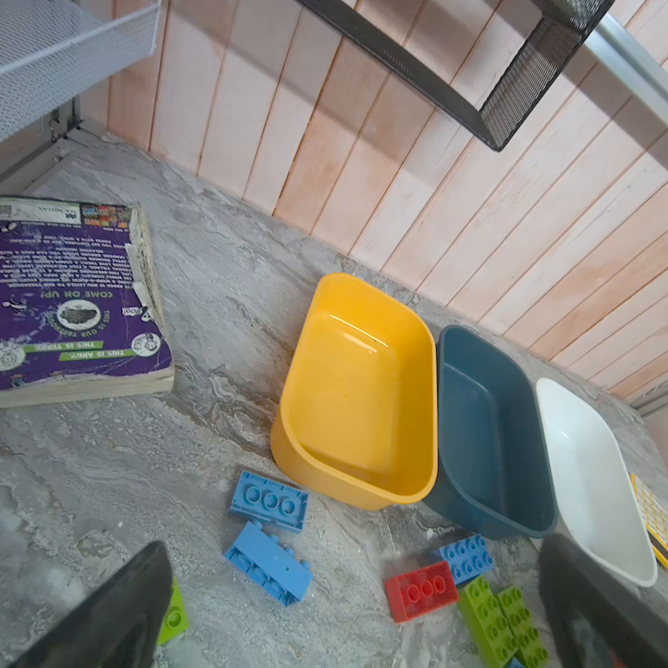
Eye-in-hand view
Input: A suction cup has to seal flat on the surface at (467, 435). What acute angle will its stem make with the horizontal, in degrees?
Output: about 89 deg
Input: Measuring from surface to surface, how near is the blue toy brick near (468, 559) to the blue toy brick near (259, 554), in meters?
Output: about 0.15 metres
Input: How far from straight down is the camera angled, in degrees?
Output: about 48 deg
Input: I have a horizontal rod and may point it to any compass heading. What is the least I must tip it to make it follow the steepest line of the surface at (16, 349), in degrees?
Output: about 5 deg
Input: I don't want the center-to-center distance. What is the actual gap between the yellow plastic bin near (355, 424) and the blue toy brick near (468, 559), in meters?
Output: about 0.06 metres
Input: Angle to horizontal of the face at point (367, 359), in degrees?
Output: about 3 deg
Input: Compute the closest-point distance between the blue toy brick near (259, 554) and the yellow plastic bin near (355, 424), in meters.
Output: about 0.05 metres
